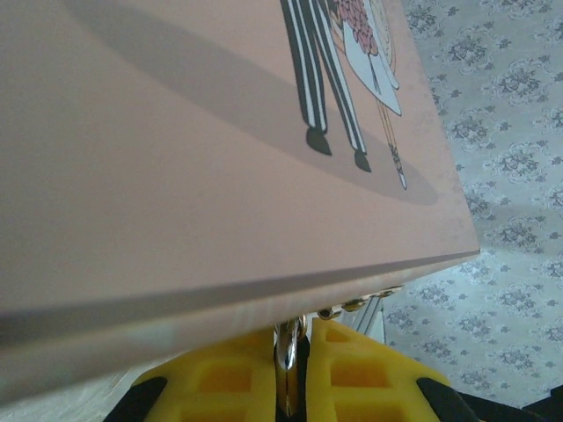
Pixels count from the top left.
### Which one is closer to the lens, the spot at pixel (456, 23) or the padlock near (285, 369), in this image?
the padlock near (285, 369)

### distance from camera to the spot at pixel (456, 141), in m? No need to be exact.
0.55 meters

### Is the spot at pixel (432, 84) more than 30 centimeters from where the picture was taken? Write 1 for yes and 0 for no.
1

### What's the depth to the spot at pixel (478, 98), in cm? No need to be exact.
52 centimeters

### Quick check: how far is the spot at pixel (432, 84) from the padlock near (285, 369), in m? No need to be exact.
0.57 meters

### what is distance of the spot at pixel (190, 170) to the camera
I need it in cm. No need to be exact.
5 centimeters

